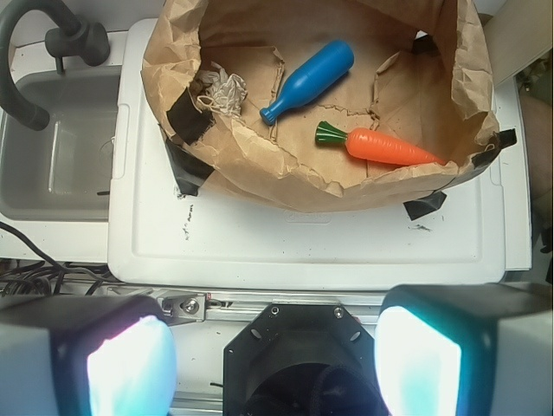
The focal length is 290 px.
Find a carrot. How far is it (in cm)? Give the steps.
Location: (389, 147)
Endpoints: (377, 161), (383, 133)
Apparent size = √((383 − 377)² + (161 − 133)²) = 29 px
Real size ≈ 2.7 cm
Distance from the camera = focal length × real size ÷ apparent size = 290 × 2.7 ÷ 29 = 27.0 cm
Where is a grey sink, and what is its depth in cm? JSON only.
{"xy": [61, 147], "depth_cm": 37.9}
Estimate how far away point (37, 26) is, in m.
0.318
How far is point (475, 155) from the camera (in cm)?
16.1
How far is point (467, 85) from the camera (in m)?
0.195
